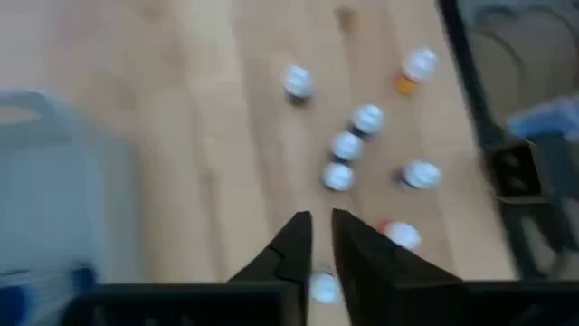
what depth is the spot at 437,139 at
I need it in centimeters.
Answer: ~23.2 cm.
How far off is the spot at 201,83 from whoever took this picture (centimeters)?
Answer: ~23.8 cm.
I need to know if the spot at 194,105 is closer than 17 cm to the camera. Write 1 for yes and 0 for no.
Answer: 0
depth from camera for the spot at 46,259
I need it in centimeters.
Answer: ~21.8 cm.
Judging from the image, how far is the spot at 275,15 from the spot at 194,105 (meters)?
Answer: ~0.101 m.
